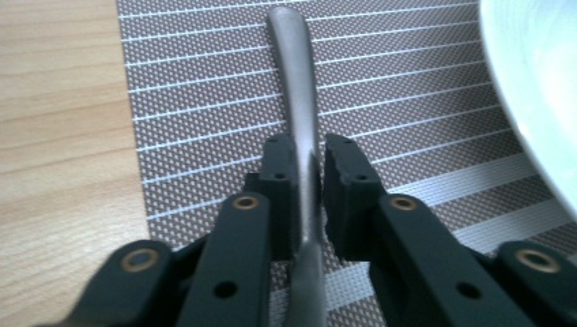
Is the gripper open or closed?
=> Nearly closed
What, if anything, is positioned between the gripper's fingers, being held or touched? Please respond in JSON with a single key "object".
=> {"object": "metal utensil"}
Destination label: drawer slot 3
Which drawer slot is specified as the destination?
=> Drawer slot 3
quick q: the metal utensil at <300, 108> farther from cam than pixel <270, 165>? Reply YES or NO.
=> YES
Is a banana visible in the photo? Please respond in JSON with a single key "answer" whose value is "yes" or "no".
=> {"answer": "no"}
